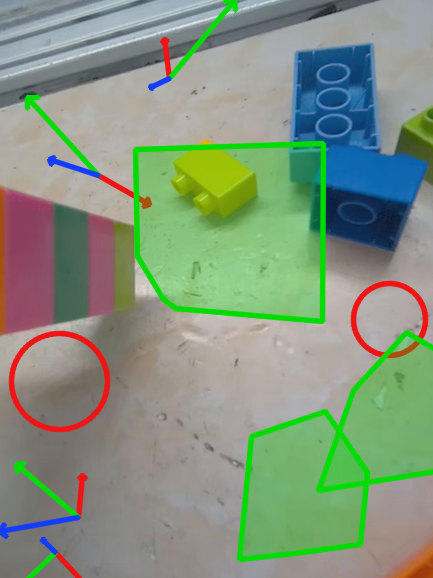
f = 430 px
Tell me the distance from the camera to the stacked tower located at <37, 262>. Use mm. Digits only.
94
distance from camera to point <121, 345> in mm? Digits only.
176
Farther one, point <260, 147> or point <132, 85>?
point <132, 85>
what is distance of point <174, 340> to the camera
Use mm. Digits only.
174
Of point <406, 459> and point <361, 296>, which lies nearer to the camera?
point <406, 459>
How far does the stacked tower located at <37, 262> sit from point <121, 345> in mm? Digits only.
86
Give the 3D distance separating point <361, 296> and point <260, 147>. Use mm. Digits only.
89
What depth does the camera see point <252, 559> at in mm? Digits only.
139
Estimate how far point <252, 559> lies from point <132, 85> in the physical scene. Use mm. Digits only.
239
